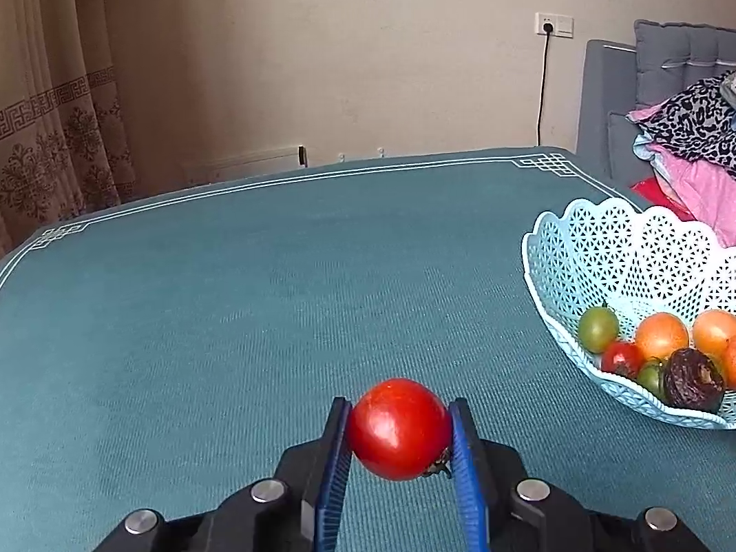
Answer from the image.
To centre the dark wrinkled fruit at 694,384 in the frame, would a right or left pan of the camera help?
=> Right
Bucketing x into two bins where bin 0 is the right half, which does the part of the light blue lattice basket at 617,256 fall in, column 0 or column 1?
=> Column 0
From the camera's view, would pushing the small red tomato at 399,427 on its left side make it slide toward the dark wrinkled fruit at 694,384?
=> Yes
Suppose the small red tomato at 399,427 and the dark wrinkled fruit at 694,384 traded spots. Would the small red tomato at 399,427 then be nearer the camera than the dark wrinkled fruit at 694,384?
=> No
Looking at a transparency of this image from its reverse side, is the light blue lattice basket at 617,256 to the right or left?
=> Left
